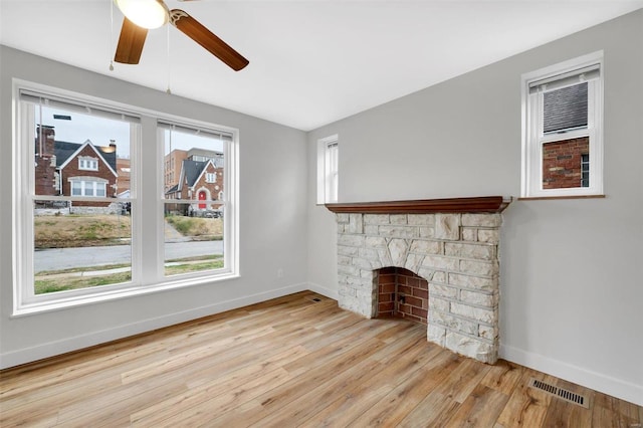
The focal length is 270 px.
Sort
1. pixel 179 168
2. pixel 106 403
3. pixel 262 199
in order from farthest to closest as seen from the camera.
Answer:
pixel 262 199 → pixel 179 168 → pixel 106 403

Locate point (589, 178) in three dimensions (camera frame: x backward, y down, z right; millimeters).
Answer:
(-1998, -267, 2005)

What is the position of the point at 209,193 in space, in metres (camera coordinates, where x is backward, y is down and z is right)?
(-3.46, -0.27, -1.45)

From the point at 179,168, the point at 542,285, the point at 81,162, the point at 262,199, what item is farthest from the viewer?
the point at 262,199

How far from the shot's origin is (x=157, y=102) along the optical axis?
2908mm

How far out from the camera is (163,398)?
1.86 metres

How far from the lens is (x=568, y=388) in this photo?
1.94 m

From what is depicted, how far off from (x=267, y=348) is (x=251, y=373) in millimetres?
383

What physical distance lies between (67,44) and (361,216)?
310cm

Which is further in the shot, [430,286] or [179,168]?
[179,168]

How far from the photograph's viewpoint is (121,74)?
2562 millimetres

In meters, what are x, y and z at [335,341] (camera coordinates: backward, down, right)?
(-2.64, 1.26, 0.13)

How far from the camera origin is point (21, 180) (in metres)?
2.33

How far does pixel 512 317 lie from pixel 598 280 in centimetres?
65

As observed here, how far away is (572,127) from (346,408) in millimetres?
2681

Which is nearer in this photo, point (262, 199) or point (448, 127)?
point (448, 127)

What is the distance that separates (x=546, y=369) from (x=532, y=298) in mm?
540

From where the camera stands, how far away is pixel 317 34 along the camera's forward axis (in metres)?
2.00

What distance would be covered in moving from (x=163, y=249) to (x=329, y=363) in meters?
2.21

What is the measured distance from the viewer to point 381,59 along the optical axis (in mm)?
2318

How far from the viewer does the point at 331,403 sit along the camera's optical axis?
1.81 metres

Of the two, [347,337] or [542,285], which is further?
[347,337]

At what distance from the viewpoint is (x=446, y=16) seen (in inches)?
71.9
